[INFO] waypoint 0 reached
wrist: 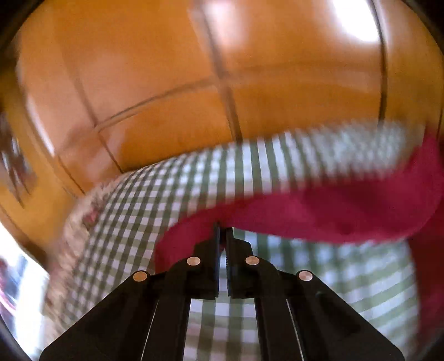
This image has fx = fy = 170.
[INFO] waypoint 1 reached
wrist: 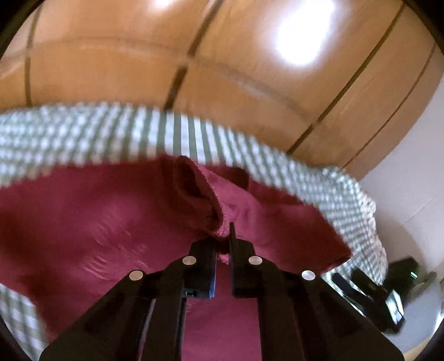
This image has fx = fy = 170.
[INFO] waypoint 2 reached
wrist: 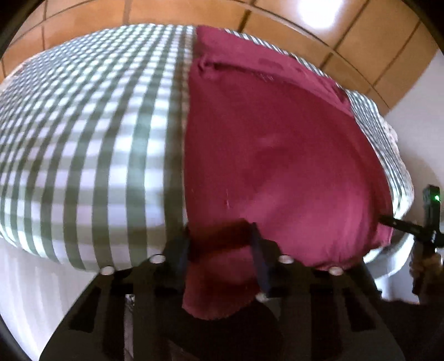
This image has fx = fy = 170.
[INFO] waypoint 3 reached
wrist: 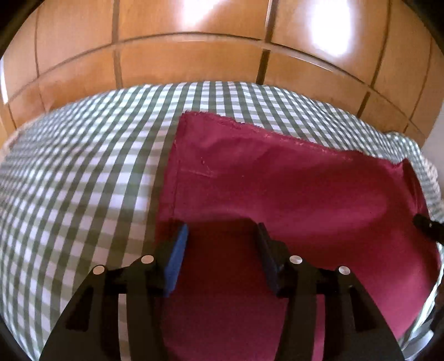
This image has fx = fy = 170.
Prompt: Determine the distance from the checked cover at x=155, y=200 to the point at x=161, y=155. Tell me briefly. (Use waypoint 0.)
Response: Estimated: 182 mm.

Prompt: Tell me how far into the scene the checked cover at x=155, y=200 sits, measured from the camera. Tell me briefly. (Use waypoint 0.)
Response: I'd say 314 mm.

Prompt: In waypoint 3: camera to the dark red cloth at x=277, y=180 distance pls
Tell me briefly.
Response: 165 mm from the camera.

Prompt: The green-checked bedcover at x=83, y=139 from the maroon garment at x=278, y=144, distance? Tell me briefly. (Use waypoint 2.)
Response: The distance is about 192 mm.

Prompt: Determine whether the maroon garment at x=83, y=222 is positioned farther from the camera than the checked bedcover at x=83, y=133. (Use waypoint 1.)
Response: no

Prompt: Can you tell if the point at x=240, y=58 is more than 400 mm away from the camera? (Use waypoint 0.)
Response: no

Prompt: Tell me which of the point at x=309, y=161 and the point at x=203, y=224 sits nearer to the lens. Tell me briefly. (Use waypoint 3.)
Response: Going with the point at x=203, y=224.

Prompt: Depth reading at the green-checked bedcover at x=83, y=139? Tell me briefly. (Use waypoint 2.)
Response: 120 mm from the camera.

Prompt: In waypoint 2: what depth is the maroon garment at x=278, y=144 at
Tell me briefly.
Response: It's roughly 165 mm from the lens.

